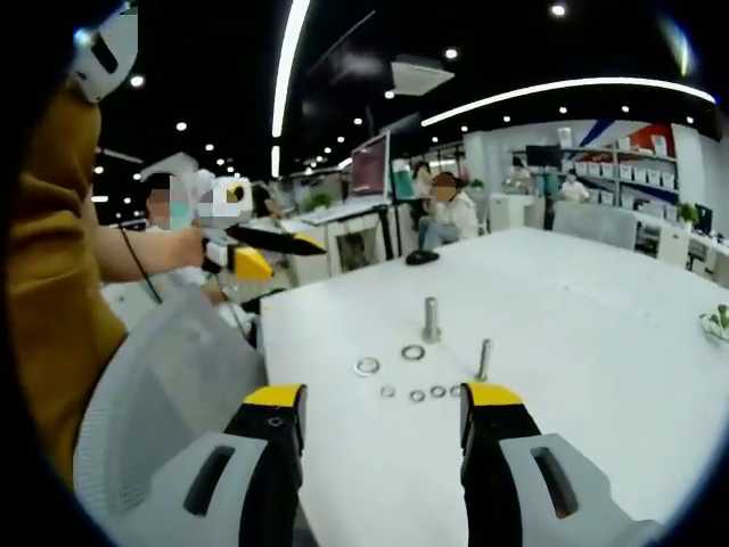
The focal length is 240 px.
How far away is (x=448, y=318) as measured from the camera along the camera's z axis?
40.7 centimetres

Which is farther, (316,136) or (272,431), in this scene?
(316,136)

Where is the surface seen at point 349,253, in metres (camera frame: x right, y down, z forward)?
(-0.235, -0.255, 2.430)

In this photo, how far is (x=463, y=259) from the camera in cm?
69.3

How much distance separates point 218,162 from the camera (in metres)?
3.59

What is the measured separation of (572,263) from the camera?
0.55 meters

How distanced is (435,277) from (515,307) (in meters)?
0.23

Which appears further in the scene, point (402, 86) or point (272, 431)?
point (402, 86)

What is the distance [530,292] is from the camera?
0.44 meters

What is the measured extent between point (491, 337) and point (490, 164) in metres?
3.72

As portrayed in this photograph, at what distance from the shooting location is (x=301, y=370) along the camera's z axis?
32.4 cm

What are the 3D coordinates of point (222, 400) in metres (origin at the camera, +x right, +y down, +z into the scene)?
(-0.187, 0.152, 0.231)

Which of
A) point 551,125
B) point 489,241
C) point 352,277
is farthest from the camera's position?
point 551,125

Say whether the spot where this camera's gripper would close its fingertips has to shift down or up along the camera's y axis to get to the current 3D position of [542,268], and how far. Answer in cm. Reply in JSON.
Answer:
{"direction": "up", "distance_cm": 9.1}

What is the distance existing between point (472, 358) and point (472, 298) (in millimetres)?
189

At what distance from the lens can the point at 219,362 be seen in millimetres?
278

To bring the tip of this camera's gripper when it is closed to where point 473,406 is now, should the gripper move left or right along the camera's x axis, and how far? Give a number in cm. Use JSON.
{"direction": "right", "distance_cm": 3.6}

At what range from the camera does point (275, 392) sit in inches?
3.63

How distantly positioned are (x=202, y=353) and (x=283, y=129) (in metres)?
3.99

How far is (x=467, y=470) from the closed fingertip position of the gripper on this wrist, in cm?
7.3

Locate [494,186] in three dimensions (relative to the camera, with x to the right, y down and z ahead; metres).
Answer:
(1.883, -1.421, 3.182)

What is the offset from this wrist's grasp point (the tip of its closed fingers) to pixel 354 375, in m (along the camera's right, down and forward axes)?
(-0.028, 0.068, 0.181)

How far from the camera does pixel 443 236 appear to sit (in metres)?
1.78

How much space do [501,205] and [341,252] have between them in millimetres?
1838

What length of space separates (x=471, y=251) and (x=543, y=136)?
10.867ft

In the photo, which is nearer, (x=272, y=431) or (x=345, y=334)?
(x=272, y=431)

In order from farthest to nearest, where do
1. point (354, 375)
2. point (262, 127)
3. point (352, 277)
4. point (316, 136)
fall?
point (316, 136) > point (262, 127) > point (352, 277) > point (354, 375)
